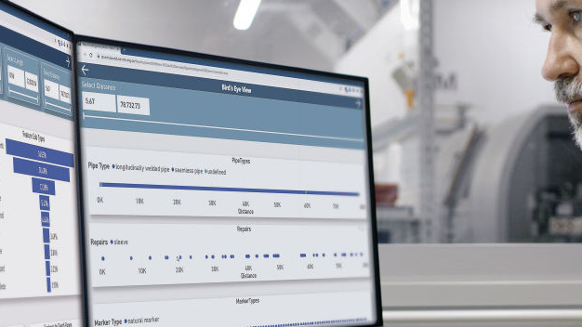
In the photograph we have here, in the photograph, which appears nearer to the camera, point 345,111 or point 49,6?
point 345,111

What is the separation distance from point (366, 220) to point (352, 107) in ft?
0.56

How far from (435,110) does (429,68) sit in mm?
101

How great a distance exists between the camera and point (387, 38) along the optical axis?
6.26 ft

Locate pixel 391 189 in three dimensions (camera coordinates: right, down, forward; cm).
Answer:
(24, 6, 182)

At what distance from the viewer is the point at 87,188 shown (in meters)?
0.95

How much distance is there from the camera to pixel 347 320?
110 centimetres

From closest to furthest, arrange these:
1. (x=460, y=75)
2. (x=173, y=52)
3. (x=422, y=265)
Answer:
(x=173, y=52) → (x=422, y=265) → (x=460, y=75)

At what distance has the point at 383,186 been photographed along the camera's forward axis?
1.82 metres

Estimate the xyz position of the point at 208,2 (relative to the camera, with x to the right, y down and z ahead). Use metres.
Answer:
(-0.18, -0.36, 1.82)

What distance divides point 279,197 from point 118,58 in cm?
27

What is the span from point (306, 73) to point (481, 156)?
87 centimetres

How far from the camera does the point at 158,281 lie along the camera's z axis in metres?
0.99

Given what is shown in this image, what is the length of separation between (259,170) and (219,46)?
78 centimetres

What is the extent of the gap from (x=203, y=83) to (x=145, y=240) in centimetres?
22

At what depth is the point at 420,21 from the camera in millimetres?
1848

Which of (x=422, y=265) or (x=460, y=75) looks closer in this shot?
(x=422, y=265)

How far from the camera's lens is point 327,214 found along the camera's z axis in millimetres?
1114

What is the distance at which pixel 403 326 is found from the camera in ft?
5.14

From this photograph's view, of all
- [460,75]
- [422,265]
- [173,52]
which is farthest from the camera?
[460,75]

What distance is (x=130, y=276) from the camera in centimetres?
97

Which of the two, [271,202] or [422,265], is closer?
[271,202]

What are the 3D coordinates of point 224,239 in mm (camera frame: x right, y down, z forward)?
(-86, 100, 1034)
